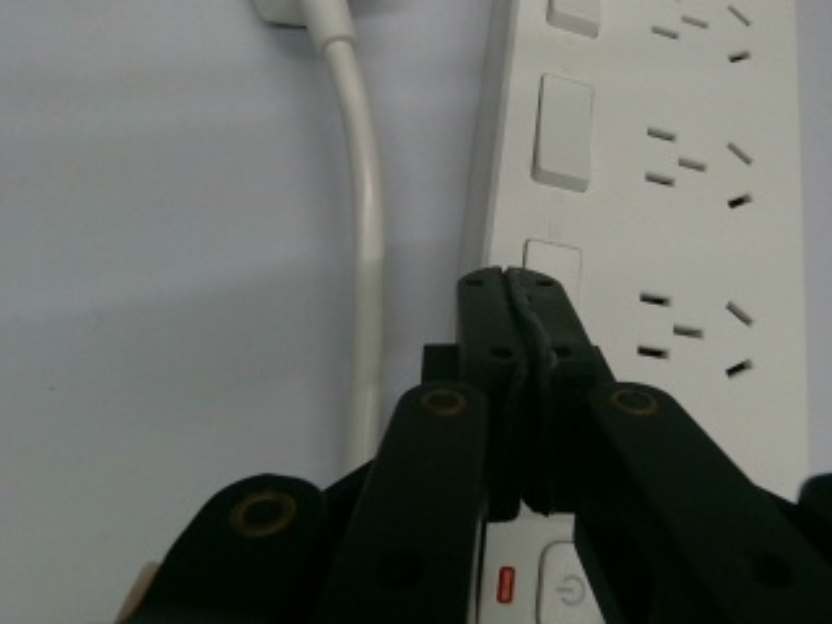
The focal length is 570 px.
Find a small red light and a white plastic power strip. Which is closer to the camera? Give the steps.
Small red light: pixel (505, 586), depth ≈ 10.9 cm
White plastic power strip: pixel (635, 196), depth ≈ 13.8 cm
Depths: 10.9 < 13.8
Closer to the camera: small red light
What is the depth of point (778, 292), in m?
0.14
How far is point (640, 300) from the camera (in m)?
0.13
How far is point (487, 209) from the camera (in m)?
0.13
